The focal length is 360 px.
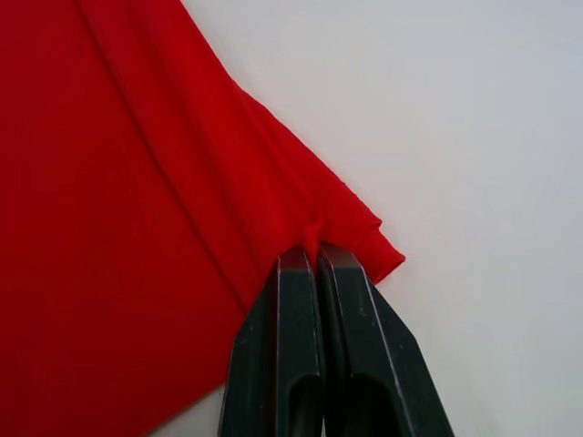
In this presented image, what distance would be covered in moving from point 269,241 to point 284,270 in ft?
0.084

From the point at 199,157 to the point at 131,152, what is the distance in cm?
2.6

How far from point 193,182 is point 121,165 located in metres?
0.028

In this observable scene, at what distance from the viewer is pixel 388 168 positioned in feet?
0.381

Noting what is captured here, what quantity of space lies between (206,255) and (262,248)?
1.9cm

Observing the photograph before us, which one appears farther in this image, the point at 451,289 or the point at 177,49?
the point at 177,49

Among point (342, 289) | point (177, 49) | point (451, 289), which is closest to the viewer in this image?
point (342, 289)

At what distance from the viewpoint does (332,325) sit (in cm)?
6.4

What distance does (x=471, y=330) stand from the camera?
9.1 cm

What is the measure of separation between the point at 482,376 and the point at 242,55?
0.145m

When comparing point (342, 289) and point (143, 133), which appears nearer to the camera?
point (342, 289)

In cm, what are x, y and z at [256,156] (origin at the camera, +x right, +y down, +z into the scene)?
(-1.1, -1.9, 11.3)

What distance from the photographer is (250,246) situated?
10.2 cm

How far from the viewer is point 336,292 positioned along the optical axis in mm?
67

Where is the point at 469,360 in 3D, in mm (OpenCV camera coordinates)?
(44, 36, 88)

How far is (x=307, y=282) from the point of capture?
0.231 feet

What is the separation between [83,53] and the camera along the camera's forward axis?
141mm

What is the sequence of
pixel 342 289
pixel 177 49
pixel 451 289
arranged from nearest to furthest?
pixel 342 289
pixel 451 289
pixel 177 49

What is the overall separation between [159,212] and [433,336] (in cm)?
8.6

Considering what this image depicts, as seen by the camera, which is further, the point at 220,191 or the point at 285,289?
the point at 220,191

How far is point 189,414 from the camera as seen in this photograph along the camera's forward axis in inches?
3.46

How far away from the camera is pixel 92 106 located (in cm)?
13.2

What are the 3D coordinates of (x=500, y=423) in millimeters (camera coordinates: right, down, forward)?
(48, 48, 81)
